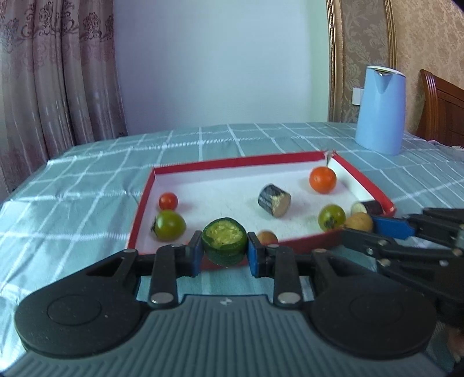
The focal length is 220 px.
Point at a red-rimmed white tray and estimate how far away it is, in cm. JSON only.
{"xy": [211, 190], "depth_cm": 33.1}
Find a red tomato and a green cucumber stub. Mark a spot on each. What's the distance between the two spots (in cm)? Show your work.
Red tomato: pixel (168, 200), depth ≈ 27.6 cm
Green cucumber stub: pixel (223, 237), depth ≈ 13.7 cm
Difference in the image plane ≈ 7.5 cm
Depth difference = 27.6 − 13.7 = 13.9 cm
Distance = √(difference in the image plane² + depth difference²) = √(7.5² + 13.9²) = 15.8 cm
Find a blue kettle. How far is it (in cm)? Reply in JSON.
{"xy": [380, 119], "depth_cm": 44.0}
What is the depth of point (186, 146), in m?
0.518
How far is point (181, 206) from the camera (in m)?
0.298
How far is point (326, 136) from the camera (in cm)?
57.3
